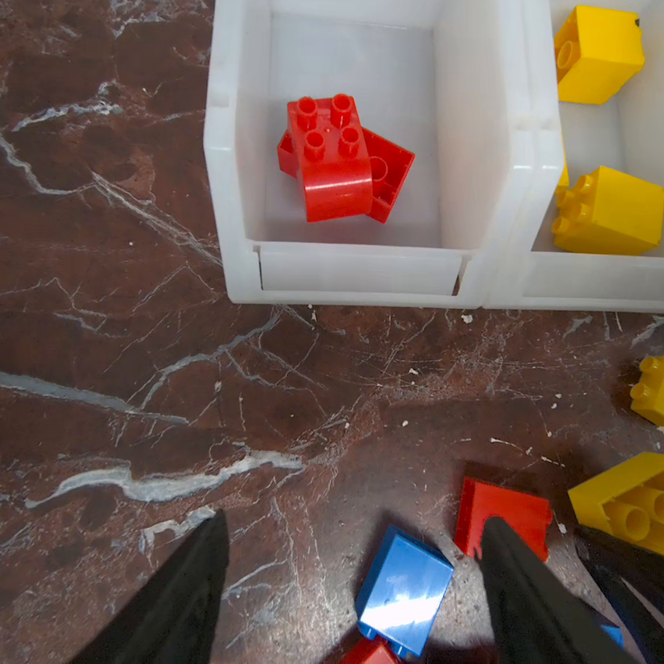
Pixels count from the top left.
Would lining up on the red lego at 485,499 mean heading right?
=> yes
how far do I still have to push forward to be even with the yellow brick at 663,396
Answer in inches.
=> 4.0 in or so.
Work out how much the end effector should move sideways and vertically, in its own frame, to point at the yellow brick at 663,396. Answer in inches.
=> Move the gripper 6.6 in to the right and 1.5 in down.
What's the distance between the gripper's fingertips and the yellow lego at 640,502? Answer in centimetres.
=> 15.7 cm, roughly.
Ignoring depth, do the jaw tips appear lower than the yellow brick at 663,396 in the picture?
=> Yes.
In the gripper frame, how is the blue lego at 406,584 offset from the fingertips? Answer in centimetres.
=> Using the gripper's own axes, the move from the fingertips to the blue lego at 406,584 is 2.6 cm to the right, 9.2 cm down and 4.5 cm forward.
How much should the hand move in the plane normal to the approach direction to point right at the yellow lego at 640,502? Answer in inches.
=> To center the yellow lego at 640,502 on the tool axis, the gripper moves 5.2 in to the right and 2.4 in down.
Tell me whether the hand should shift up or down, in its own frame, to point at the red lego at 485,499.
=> In the end effector's frame, pointing straight at the red lego at 485,499 requires the gripper to move down.
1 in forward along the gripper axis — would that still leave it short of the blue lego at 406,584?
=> yes
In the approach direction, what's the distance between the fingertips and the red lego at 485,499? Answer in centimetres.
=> It's 6.8 cm.
